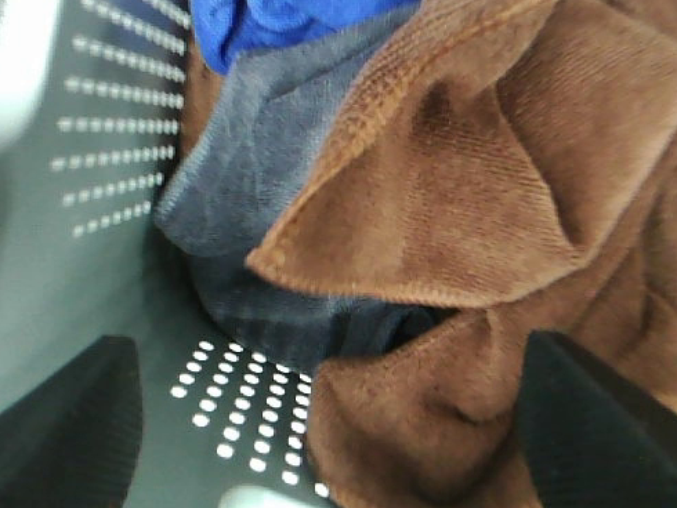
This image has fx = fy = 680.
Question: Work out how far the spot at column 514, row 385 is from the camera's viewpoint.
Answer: The spot at column 514, row 385 sits about 0.182 meters away.

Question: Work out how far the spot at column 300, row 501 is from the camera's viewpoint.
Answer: The spot at column 300, row 501 sits about 0.190 meters away.

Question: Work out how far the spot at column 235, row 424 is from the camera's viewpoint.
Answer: The spot at column 235, row 424 sits about 0.213 meters away.

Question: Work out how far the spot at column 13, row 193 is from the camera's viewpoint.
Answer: The spot at column 13, row 193 sits about 0.150 meters away.

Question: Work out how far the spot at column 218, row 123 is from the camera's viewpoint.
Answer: The spot at column 218, row 123 sits about 0.212 meters away.

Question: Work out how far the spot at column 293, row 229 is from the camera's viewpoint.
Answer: The spot at column 293, row 229 sits about 0.129 meters away.

